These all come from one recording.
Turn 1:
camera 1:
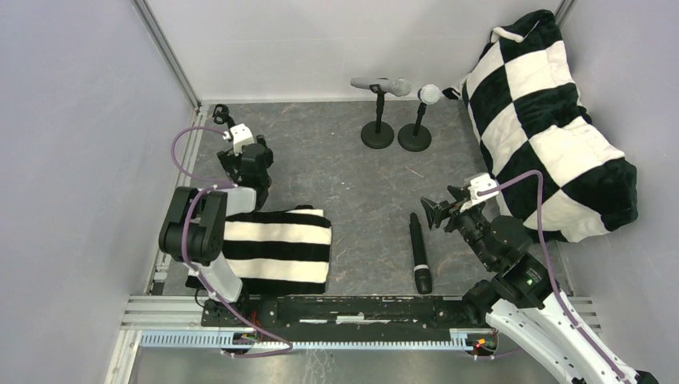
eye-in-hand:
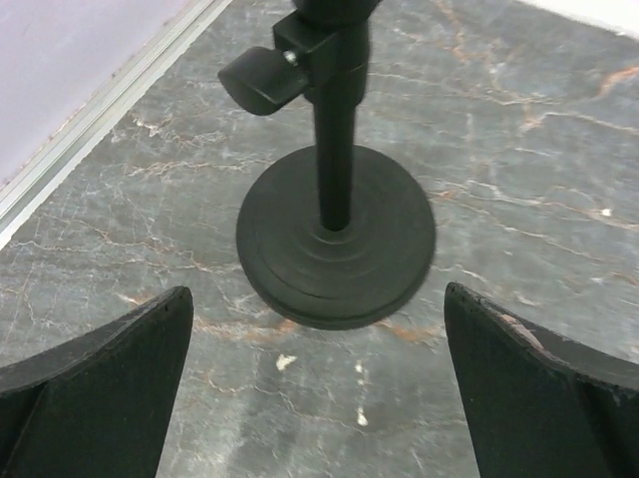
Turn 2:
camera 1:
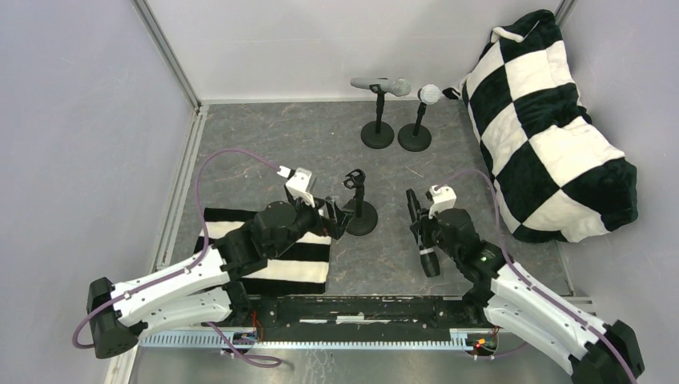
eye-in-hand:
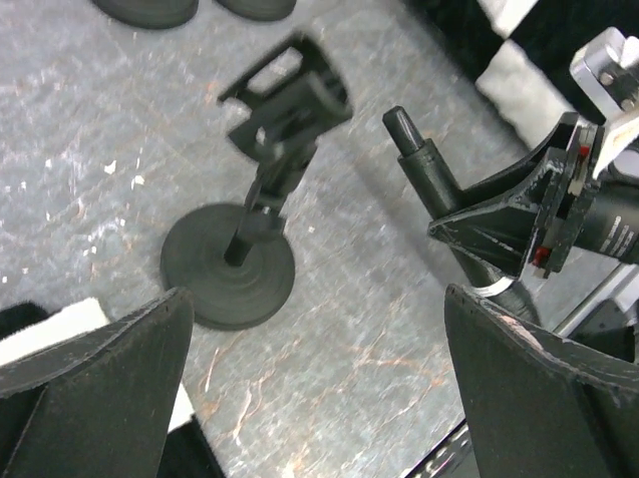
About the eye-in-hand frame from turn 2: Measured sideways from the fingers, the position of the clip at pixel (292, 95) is 1 centimetre to the left.
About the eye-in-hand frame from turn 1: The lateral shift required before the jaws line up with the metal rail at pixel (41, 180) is 18 centimetres to the left.
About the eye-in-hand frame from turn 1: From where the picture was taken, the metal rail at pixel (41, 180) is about 27 centimetres away.
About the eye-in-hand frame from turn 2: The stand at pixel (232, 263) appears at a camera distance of 35 centimetres.
